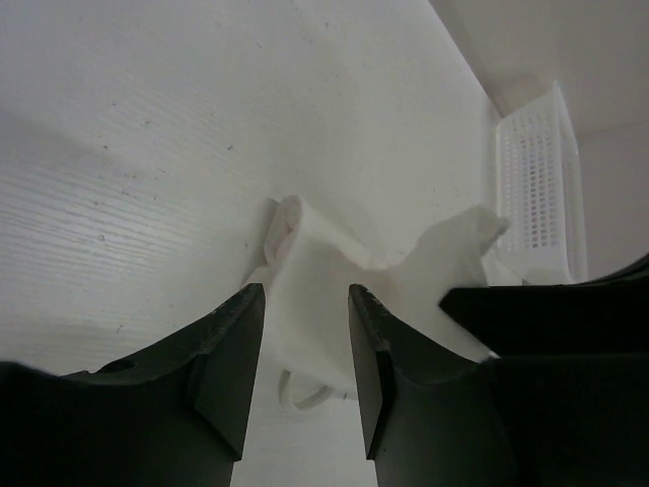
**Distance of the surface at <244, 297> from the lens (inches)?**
Approximately 5.0 in.

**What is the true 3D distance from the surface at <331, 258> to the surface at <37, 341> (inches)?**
Just about 7.3 in.

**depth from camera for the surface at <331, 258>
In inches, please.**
Maybe 11.7 in.

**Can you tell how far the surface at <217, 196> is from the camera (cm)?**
Roughly 24.6 cm from the viewpoint.

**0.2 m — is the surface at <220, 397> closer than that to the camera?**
yep

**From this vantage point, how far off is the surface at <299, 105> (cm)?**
31.3 cm.

